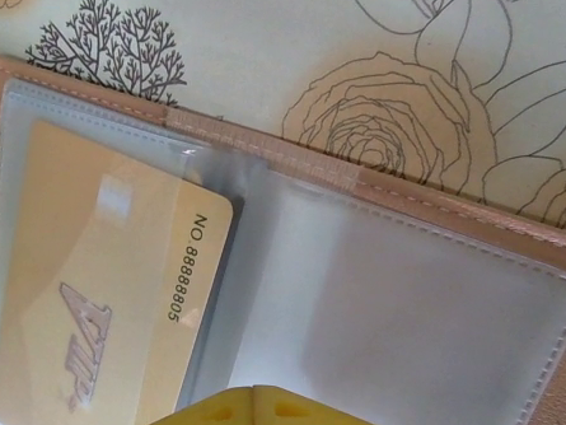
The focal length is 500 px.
By my estimate, the surface at 318,171 is 10.2 centimetres from the camera.
In the real scene, the surface at 229,251 and the surface at 260,56 are separated by 4.2 centimetres, point to point.
Along the camera's viewing axis, the surface at 260,56 is 10.2 centimetres out.
